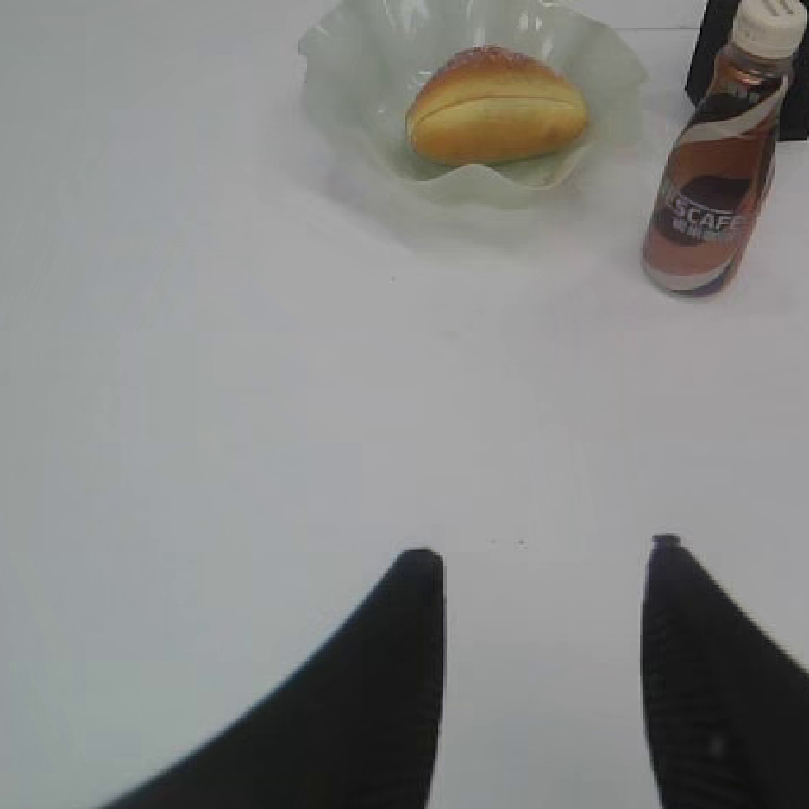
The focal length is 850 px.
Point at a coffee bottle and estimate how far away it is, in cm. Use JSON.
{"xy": [718, 173], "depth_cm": 42.5}
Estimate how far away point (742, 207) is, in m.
0.437
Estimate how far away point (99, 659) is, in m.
0.335
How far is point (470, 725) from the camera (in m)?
0.331
